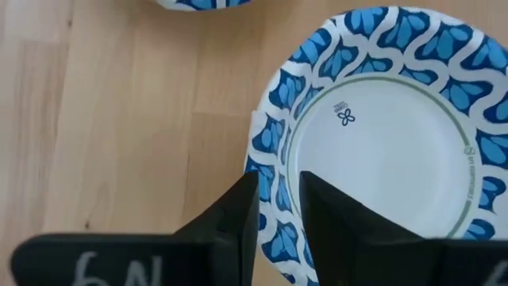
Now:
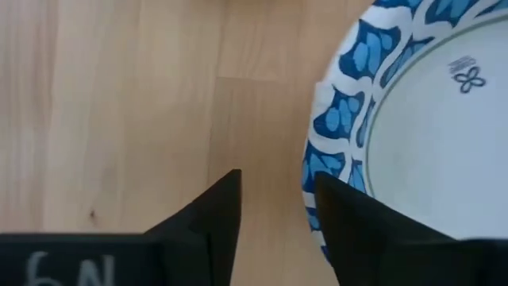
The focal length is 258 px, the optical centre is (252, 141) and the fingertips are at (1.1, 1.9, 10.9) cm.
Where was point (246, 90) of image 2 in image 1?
[215, 122]
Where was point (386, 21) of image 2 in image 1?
[298, 71]
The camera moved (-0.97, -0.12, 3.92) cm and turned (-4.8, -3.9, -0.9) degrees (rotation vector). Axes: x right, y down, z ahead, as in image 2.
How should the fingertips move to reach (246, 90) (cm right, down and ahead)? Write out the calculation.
Same point in image 1: (215, 122)
Lens distortion: small
Corrected for the turn = (215, 122) rotated by (4.8, 3.9, 0.9) degrees = (233, 100)
Shift in x = 233 − 246 = -13 px
Pixels from centre = 233 − 252 = -19 px
Depth = (focal length × move right − pixels from centre × move ahead) ÷ shift = (258 × (-0.97) − (-19) × 3.92) ÷ (-13) = (-250.26 − (-74.48)) ÷ (-13) = -175.78 ÷ (-13) = 13.5 cm
Right of the camera = (x − centre x) × depth ÷ focal length = (246 − 252) × 13.5 ÷ 258 = -0.3 cm
Down from the camera = (y − centre y) × depth ÷ focal length = (90 − 141) × 13.5 ÷ 258 = -2.7 cm
Offset = (right, down, depth) − fingertips = (-0.3, -2.7, 13.5) − (1.1, 1.9, 10.9) = (-1.4, -4.6, 2.6) cm
Would closing now pinch that exact spot? no
